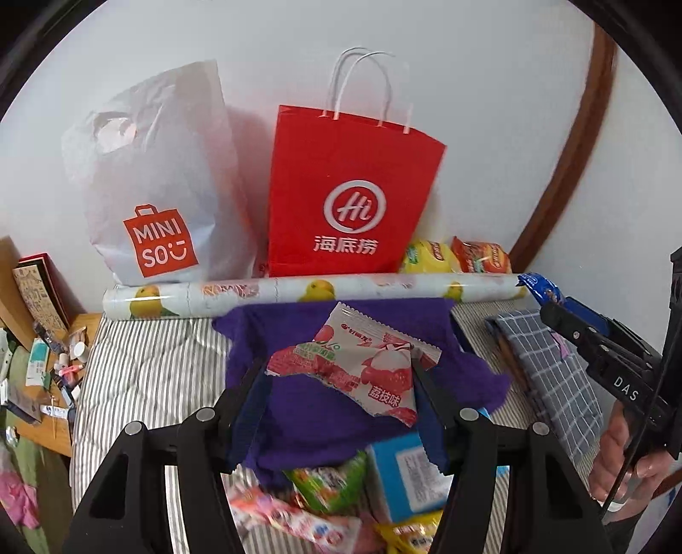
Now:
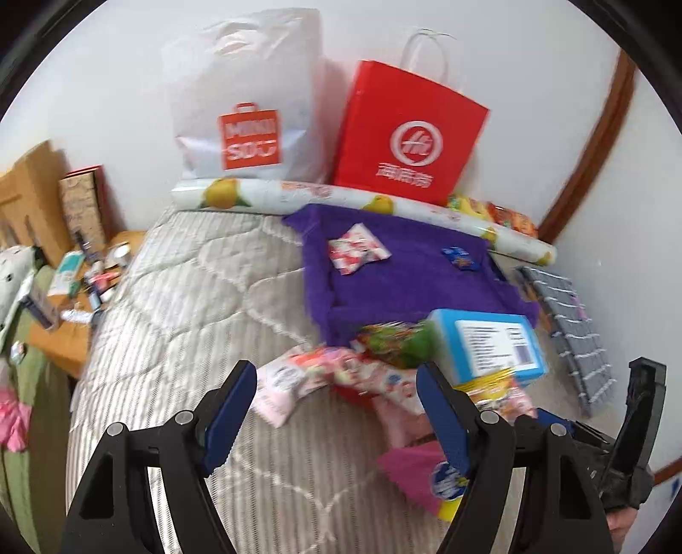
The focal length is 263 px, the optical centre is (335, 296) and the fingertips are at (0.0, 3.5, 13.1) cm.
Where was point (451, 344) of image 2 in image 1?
[389, 481]
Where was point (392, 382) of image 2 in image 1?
[320, 532]
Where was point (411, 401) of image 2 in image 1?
[340, 548]
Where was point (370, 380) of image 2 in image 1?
[300, 529]
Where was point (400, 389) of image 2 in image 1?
[329, 537]
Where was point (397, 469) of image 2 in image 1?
out of view
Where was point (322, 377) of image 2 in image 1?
[261, 519]
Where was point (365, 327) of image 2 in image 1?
[297, 471]
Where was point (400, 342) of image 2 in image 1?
[332, 488]
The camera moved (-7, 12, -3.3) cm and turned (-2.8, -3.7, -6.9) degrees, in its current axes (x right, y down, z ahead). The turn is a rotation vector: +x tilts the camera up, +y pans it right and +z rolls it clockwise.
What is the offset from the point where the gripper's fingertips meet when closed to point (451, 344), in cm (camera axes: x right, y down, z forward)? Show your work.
Same point in image 1: (389, 481)
Lens distortion: too large to triangulate
Depth ≈ 22.8 cm
Right of the camera ≈ 10.9 cm
Down from the camera ≈ 4.5 cm
Offset = (right, down, depth) - fingertips = (10.9, 4.5, 22.8) - (0.0, 3.5, 13.1) = (10.9, 1.0, 9.7) cm
Would the fingertips close on that exact spot? no
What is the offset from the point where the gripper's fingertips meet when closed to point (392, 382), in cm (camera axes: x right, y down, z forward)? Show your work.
Same point in image 1: (320, 532)
Lens distortion: too large to triangulate
Depth ≈ 19.8 cm
Right of the camera ≈ 4.5 cm
Down from the camera ≈ 6.9 cm
Offset = (right, down, depth) - fingertips = (4.5, 6.9, 19.8) - (0.0, 3.5, 13.1) = (4.5, 3.4, 6.7) cm
Would the fingertips close on that exact spot? no
